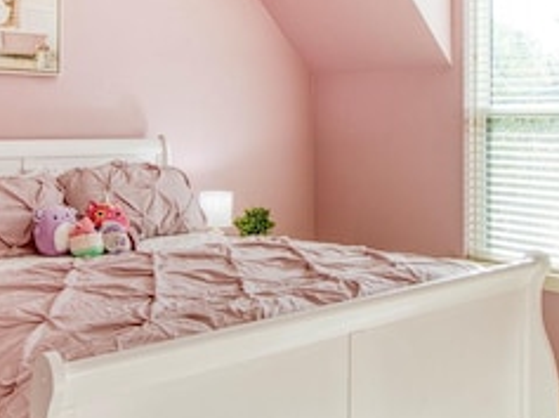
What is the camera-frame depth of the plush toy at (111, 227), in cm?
277.3
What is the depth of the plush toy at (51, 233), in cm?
270.0
